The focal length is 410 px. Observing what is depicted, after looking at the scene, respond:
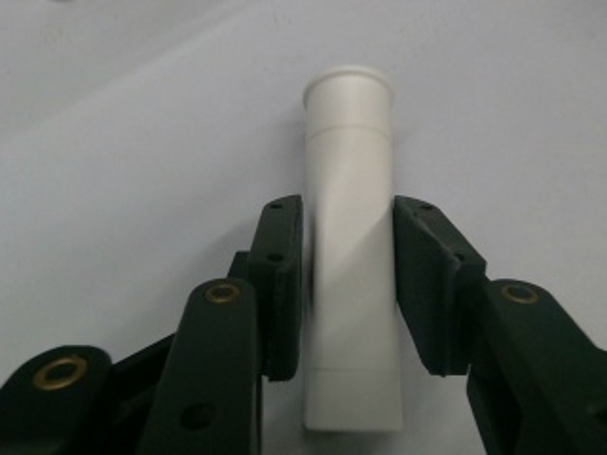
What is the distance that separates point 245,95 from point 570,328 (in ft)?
0.369

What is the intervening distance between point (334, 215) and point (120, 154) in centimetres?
7.2

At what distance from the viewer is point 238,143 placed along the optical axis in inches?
5.09

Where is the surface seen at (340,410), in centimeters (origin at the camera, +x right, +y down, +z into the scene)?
(0.7, 3.7, 8.3)

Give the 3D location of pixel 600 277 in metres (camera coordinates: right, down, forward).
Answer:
(0.090, 0.015, 0.121)

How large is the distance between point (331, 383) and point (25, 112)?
0.397 feet

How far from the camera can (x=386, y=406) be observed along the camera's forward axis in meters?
0.083

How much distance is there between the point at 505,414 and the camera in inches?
2.42

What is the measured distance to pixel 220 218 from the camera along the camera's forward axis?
12.0 cm

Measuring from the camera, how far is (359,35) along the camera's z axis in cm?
15.0

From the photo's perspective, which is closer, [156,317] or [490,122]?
[156,317]

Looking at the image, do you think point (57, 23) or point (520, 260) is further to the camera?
point (57, 23)

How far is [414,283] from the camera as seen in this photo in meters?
0.086

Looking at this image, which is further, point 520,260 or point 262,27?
point 262,27

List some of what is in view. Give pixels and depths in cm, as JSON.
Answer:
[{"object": "white plastic tube", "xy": [349, 143], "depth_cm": 9.8}]

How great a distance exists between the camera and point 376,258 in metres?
0.093

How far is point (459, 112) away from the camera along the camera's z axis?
0.140 m

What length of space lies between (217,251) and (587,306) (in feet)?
0.358
